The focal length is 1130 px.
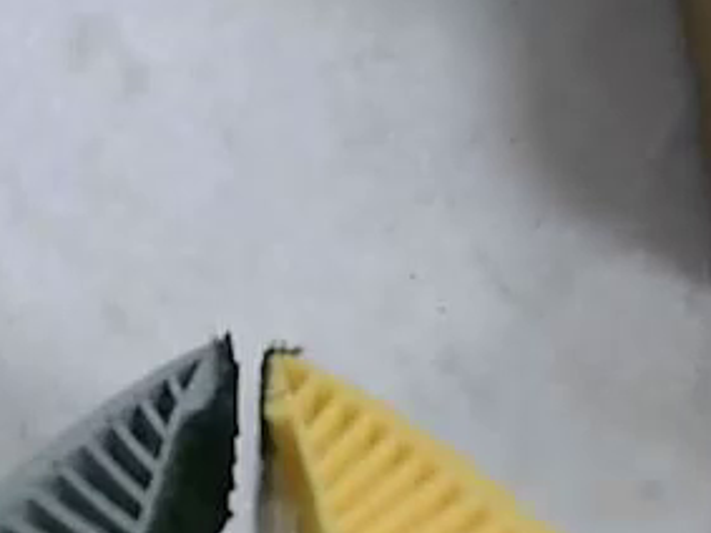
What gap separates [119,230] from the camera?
205 mm

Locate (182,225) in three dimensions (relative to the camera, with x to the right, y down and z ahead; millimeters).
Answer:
(-32, -8, 206)

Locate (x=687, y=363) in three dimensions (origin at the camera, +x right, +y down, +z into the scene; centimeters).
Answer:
(5.5, 1.6, 19.2)

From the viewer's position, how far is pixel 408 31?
8.93 inches

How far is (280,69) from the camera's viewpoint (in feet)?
0.73

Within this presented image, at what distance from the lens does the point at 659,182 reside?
0.687ft

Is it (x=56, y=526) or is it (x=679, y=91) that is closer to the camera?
(x=56, y=526)

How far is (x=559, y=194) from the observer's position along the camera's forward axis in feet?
0.68

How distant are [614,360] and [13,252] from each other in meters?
0.11

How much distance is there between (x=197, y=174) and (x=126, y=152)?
0.01m

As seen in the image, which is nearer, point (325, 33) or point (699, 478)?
point (699, 478)

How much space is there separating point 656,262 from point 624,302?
0.01m

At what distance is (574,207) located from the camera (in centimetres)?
20.7

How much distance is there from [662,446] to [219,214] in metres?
0.09

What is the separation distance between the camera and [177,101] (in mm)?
219

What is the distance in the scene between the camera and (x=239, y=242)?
0.20 m

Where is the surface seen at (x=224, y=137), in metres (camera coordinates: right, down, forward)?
(-0.025, -0.025, 0.215)

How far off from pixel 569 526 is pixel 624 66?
92 mm

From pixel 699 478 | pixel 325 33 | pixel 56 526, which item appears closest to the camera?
pixel 56 526

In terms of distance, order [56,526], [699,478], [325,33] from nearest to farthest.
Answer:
[56,526], [699,478], [325,33]

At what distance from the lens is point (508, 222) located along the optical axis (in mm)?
206
